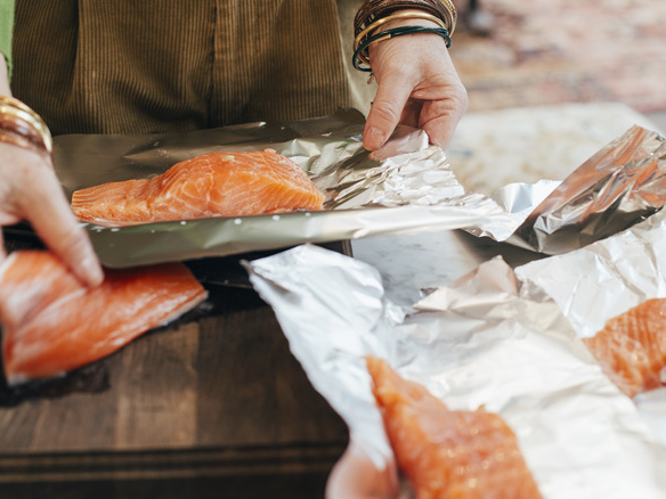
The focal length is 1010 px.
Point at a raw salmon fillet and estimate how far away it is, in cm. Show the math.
Position in the image: (203, 190)
Edge pixels: (71, 204), (310, 181)
Apparent size = √((310 - 71)² + (204 - 181)²) = 240 px
Actual size ≈ 16.3 cm
Distance from the camera = focal length × actual size / apparent size = 1010 × 16.3 / 240 = 68.6 cm
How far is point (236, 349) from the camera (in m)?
0.582
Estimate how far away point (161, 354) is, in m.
0.576
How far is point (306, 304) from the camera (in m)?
0.577
